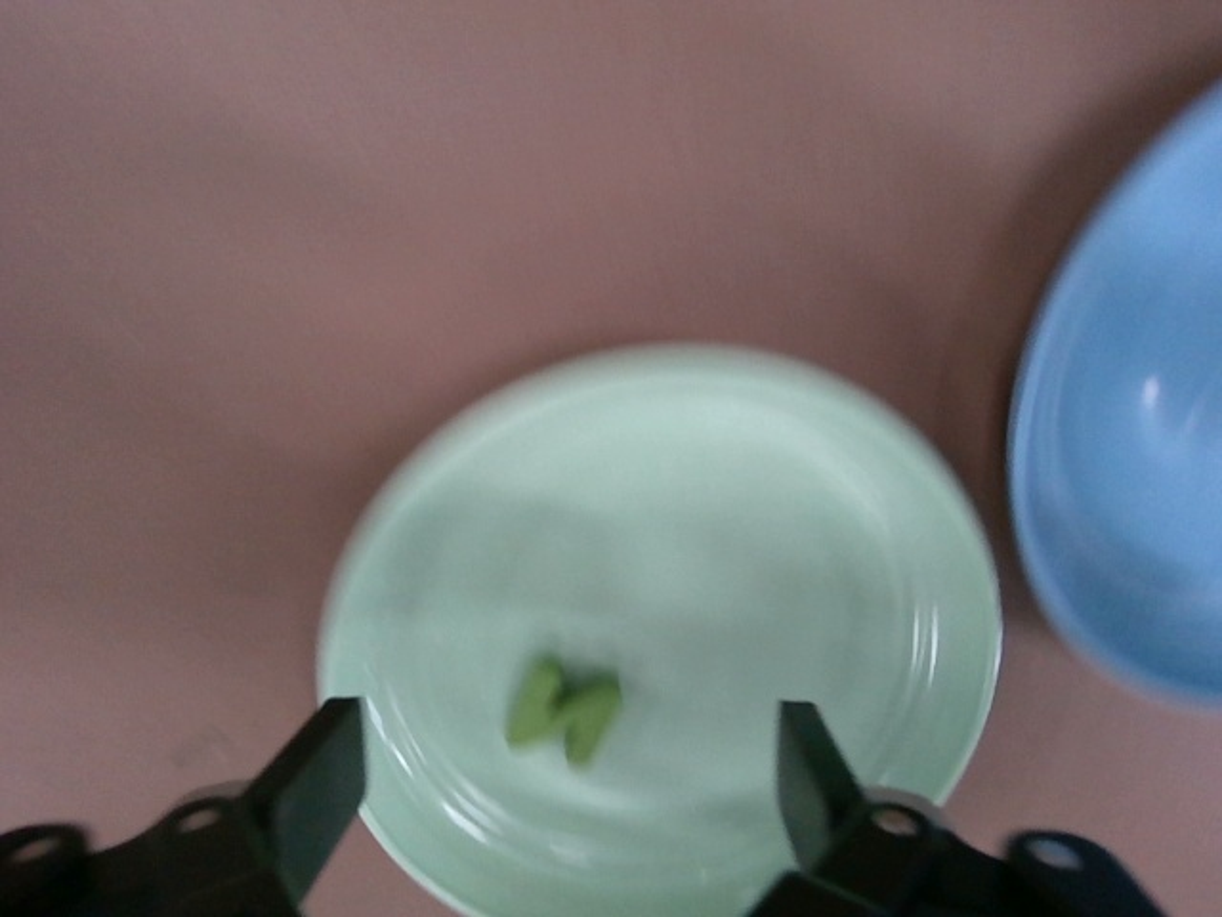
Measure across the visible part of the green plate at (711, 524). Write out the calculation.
Actual size ≈ 19.4 cm
Edge pixels: (323, 631), (999, 631)
Apparent size = 999 − 323 = 676 px
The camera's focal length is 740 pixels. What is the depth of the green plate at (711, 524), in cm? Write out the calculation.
Distance = focal length × actual size ÷ apparent size = 740 × 19.4 ÷ 676 = 21.2 cm
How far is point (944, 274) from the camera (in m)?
0.213
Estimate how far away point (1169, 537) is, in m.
0.237
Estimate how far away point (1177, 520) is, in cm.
23.6
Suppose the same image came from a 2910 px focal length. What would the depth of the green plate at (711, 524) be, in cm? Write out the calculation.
Distance = focal length × actual size ÷ apparent size = 2910 × 19.4 ÷ 676 = 83.5 cm
